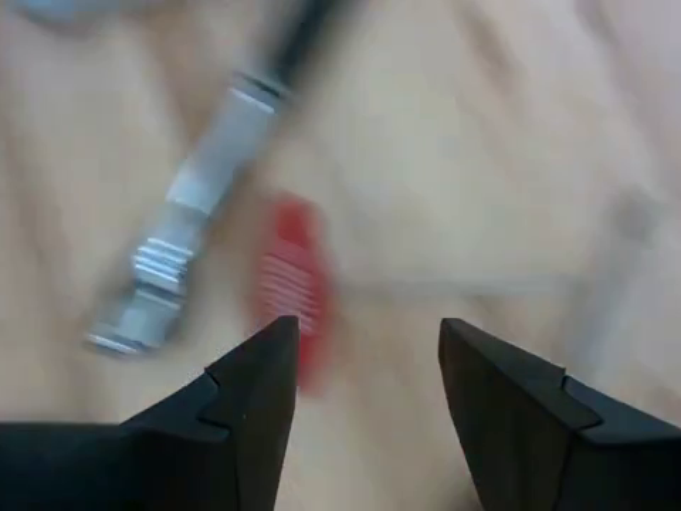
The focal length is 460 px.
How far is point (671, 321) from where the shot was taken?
18.0 cm

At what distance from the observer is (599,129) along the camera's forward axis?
18.9 centimetres

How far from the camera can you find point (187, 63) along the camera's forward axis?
0.689 ft

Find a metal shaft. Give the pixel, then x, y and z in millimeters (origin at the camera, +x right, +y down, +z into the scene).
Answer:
(189,243), at (-62, -5, 185)

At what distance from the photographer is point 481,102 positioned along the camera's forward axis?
195 mm

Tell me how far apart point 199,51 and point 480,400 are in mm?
197

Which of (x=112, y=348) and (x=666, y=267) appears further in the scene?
(x=112, y=348)

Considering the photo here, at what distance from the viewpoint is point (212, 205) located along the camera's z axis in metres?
0.187

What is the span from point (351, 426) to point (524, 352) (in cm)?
12.0

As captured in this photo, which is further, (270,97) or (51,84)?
(51,84)

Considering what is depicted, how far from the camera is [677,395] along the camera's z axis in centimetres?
17.7

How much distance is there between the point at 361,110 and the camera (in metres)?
0.199

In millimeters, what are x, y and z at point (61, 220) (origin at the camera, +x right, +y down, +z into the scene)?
(-130, -16, 210)

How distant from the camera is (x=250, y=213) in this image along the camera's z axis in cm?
20.1

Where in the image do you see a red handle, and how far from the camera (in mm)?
(292, 284), 196 mm

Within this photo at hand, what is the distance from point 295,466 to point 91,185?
156 mm

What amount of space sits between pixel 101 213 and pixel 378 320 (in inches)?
5.32

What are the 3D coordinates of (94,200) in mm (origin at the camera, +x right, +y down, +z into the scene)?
(-114, -25, 209)

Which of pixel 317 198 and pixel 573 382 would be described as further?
pixel 317 198
